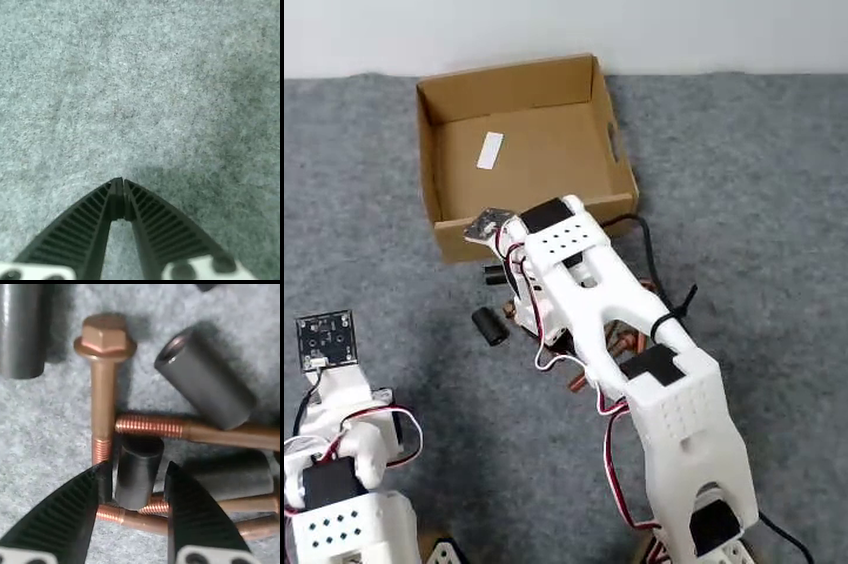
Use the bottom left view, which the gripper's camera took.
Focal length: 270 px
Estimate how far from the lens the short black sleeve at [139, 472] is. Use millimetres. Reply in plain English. From the viewpoint of this photo, the short black sleeve at [139, 472] is 107 mm away.
